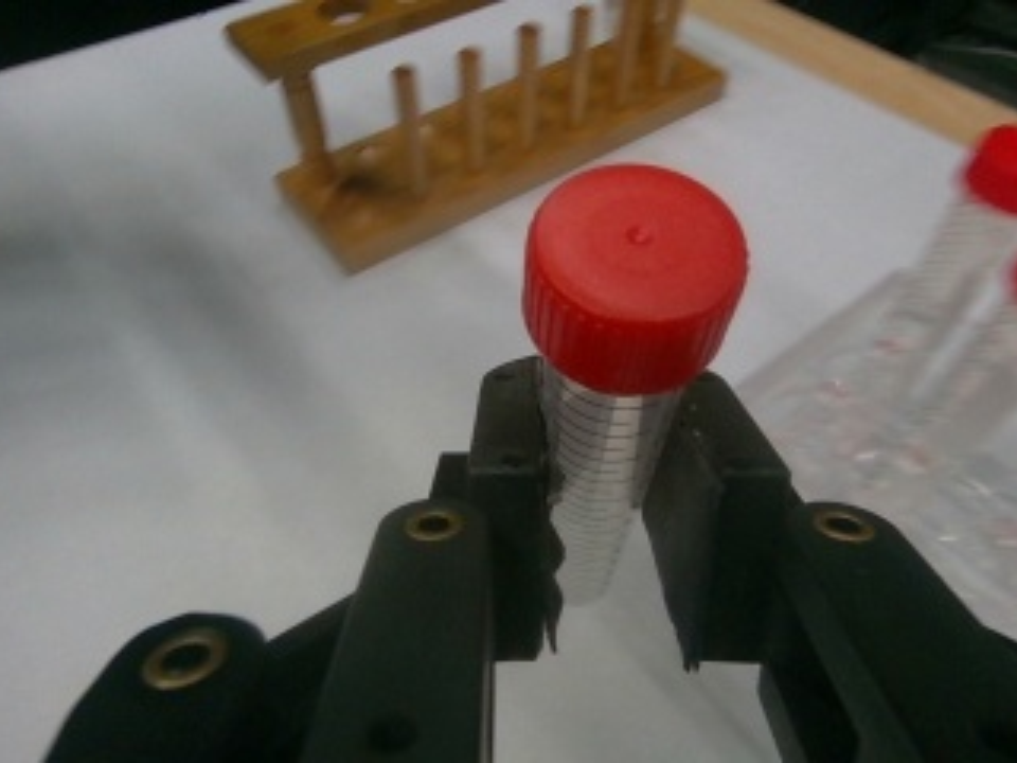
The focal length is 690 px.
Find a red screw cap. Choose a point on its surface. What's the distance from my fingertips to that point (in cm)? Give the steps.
Where the fingertips would meet: pixel (583, 433), depth ≈ 11.2 cm
Red screw cap: pixel (637, 243), depth ≈ 5.5 cm
Forward = object depth - fingertip depth = 5.5 - 11.2 = -5.7 cm
Right of the fingertips ≈ 0.0 cm
Down from the fingertips ≈ -1.9 cm
Total distance = √(forward² + right² + down²) = √((-5.7)² + 0.0² + (-1.9)²) = 6.0 cm
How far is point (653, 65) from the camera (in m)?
0.357
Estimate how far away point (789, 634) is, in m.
0.072
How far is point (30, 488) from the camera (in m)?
0.236
